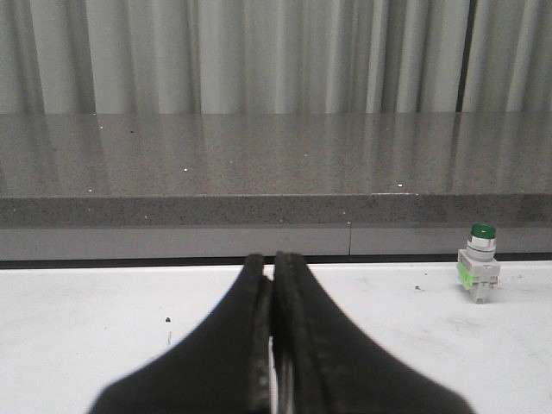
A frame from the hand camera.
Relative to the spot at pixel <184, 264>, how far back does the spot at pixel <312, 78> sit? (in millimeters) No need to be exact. 569 mm
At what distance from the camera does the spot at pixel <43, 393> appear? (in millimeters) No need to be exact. 345 mm
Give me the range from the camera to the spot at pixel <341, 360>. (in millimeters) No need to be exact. 66 mm
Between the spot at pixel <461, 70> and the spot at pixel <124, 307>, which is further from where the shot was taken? The spot at pixel <461, 70>
